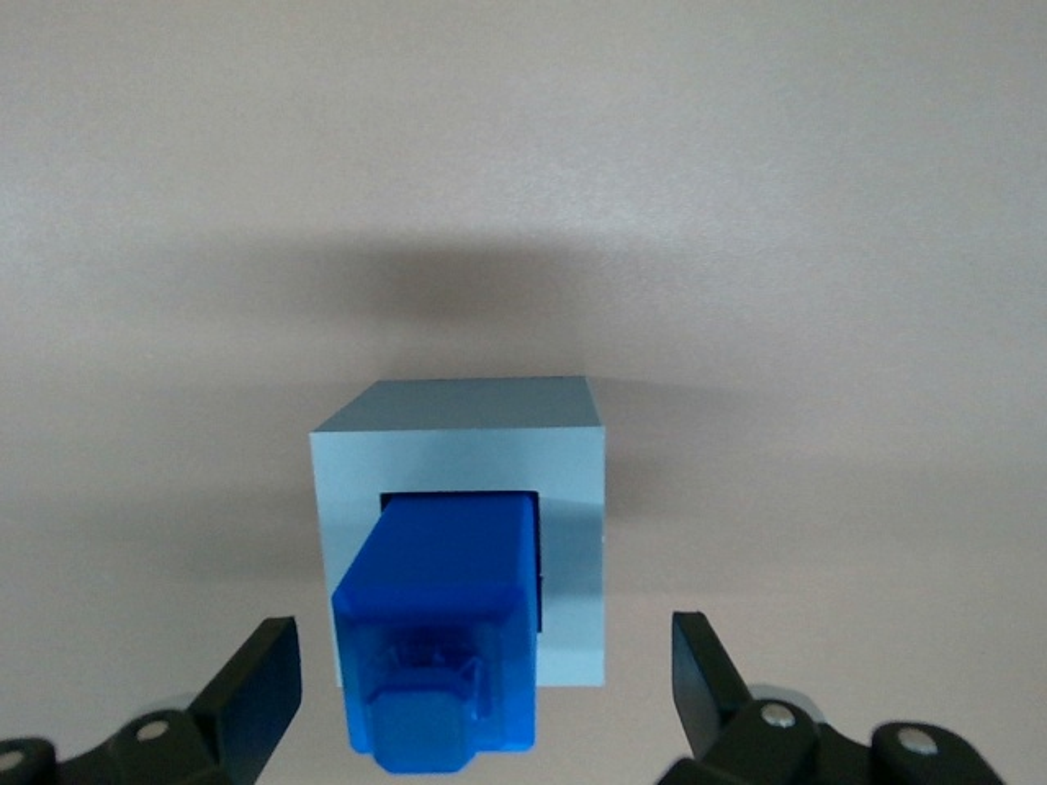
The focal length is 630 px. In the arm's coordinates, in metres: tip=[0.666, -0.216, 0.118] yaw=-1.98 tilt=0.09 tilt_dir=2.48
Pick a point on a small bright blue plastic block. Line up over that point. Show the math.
Small bright blue plastic block: at (434, 604)
Spot straight below the gripper: (491, 609)
Error right in the picture ≈ -0.010 m
Error up in the picture ≈ 0.012 m
Picture right, in the arm's axes = (cos(yaw), sin(yaw)) = (cos(-1.98), sin(-1.98)) = (-0.398, -0.917)
Picture up, in the arm's axes = (-sin(yaw), cos(yaw)) = (0.917, -0.398)
Move = error right * picture right + error up * picture up = -0.010 * (-0.398, -0.917) + 0.012 * (0.917, -0.398) = (0.015, 0.004) m
Target = tip + move = (0.666, -0.216) + (0.015, 0.004) = (0.681, -0.212) m
Length of the move = sqrt(0.015^2 + 0.004^2) = 0.016 m
Lined up to begin with (within 0.02 m)? 0.016 < 0.02, so yes
